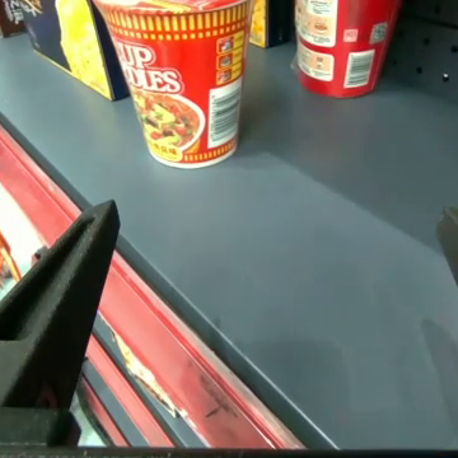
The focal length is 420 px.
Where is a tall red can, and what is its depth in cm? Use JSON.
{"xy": [345, 27], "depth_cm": 33.3}
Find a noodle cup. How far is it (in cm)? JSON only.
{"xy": [178, 37], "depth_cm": 22.2}
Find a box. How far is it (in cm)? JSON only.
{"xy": [68, 31], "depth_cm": 36.3}
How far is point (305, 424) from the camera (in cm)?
16.6
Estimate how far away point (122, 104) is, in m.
0.360
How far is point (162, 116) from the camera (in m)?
0.264
